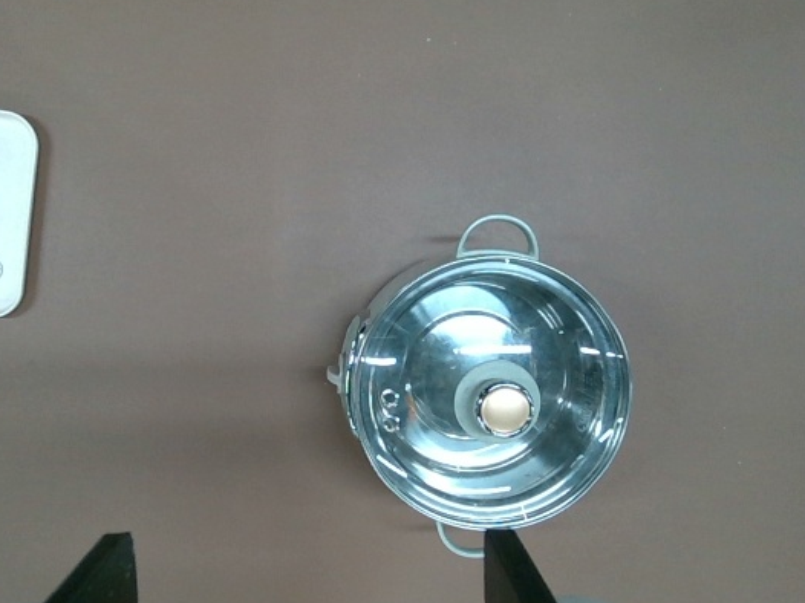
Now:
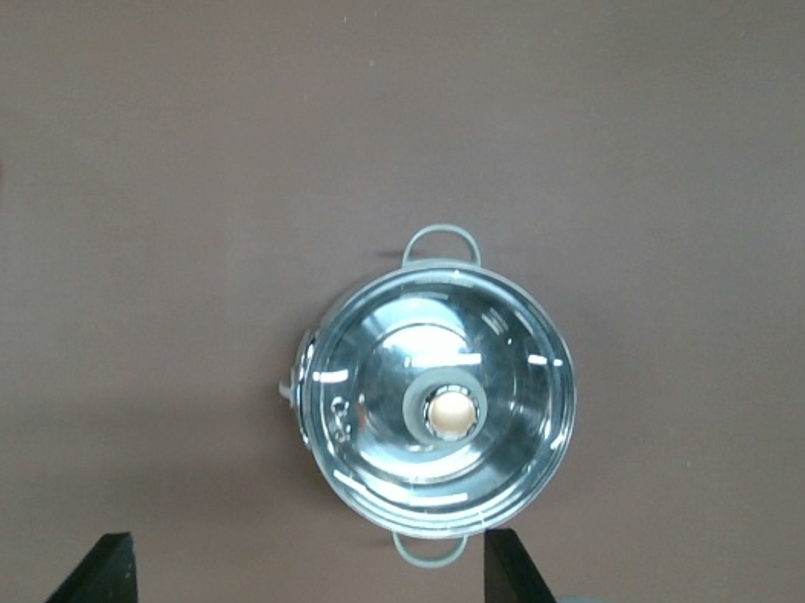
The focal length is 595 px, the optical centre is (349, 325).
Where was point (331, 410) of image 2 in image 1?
[380, 401]
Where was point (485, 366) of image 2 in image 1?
[535, 358]
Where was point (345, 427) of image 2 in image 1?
[394, 419]
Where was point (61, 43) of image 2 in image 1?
[113, 16]
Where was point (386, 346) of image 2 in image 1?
[435, 334]
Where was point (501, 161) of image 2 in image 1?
[560, 145]
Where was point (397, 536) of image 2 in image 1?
[441, 525]
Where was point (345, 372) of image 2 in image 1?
[392, 360]
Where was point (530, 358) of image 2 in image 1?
[582, 351]
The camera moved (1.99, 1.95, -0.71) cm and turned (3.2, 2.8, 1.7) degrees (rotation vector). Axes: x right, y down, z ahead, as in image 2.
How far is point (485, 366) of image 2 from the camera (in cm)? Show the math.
In image 1: (535, 358)
Lens distortion: small
Without the rotation = (535, 358) rotated by (-3.2, -2.8, -1.7) degrees = (506, 386)
Disparity in x = 506 − 485 = 21 px
Pixels from centre = 506 − 349 = 157 px
Depth = (focal length × move right − pixels from centre × move ahead) ÷ disparity = (595 × 1.99 − 157 × (-0.71)) ÷ 21 = (1184.05 − (-111.47)) ÷ 21 = 1295.52 ÷ 21 = 61.7 cm
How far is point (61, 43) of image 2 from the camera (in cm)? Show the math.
In image 1: (113, 16)
Lens distortion: small
Without the rotation = (113, 16) rotated by (-3.2, -2.8, -1.7) degrees = (77, 59)
Disparity in x = 77 − 61 = 16 px
Pixels from centre = 77 − 349 = -272 px
Depth = (focal length × move right − pixels from centre × move ahead) ÷ disparity = (595 × 1.99 − (-272) × (-0.71)) ÷ 16 = (1184.05 − 193.12) ÷ 16 = 990.93 ÷ 16 = 61.9 cm
